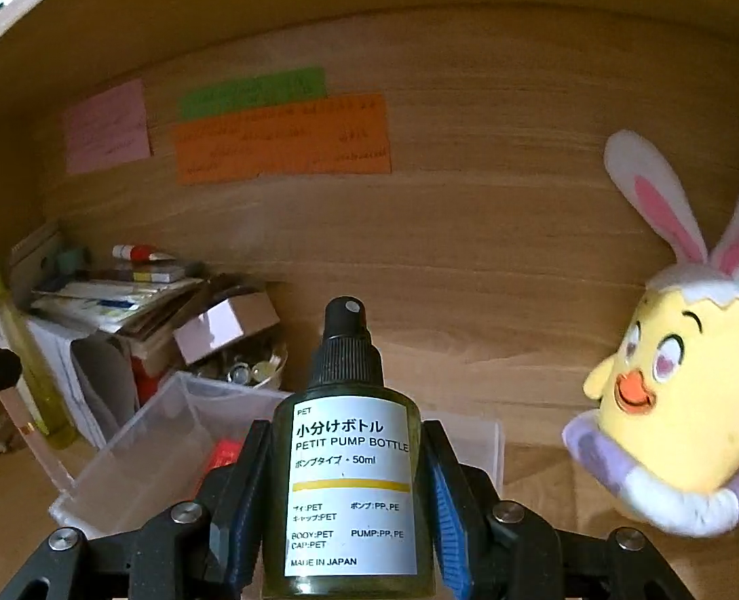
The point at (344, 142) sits 31.9 centimeters from the camera.
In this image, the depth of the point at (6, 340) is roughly 27.4 centimeters.
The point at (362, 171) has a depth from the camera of 32.7 centimeters.
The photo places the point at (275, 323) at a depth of 40.0 centimeters.
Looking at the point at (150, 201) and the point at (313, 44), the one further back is the point at (150, 201).
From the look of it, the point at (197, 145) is 34.9 centimeters from the camera.
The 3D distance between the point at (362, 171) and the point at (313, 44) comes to 11.5 centimeters.
